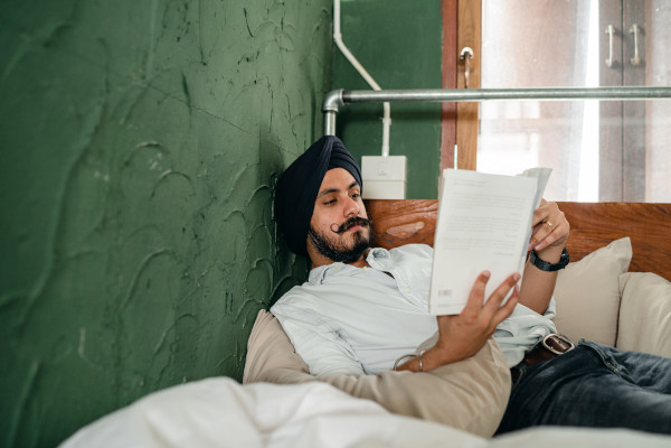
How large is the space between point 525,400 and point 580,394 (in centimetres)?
11

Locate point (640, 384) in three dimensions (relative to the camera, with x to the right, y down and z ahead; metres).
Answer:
(0.62, 0.33, 0.92)

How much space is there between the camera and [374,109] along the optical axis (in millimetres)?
1918

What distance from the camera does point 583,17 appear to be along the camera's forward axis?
191 centimetres

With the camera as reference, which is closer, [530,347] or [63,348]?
[63,348]

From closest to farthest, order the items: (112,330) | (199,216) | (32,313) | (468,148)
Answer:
(32,313), (112,330), (199,216), (468,148)

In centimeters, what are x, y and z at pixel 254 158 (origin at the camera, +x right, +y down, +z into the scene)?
(-21, -17, 114)

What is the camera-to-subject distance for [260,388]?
60cm

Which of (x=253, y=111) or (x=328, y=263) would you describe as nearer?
(x=253, y=111)

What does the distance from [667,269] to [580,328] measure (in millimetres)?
381

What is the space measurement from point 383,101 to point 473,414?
46.5 inches

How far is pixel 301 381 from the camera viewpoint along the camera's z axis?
805 mm

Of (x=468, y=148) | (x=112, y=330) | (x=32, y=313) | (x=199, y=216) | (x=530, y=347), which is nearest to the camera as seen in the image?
(x=32, y=313)

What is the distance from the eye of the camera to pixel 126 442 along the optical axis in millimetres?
437

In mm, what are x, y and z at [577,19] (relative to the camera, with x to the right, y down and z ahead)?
(1026, -864, 1906)

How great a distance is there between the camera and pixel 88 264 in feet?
1.94

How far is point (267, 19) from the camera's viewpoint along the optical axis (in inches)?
47.3

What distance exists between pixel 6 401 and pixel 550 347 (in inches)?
41.2

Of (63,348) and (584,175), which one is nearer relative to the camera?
(63,348)

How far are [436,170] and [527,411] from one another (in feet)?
3.83

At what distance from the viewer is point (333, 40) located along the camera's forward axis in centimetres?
193

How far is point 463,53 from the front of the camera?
1867 mm

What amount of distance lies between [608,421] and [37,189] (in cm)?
94
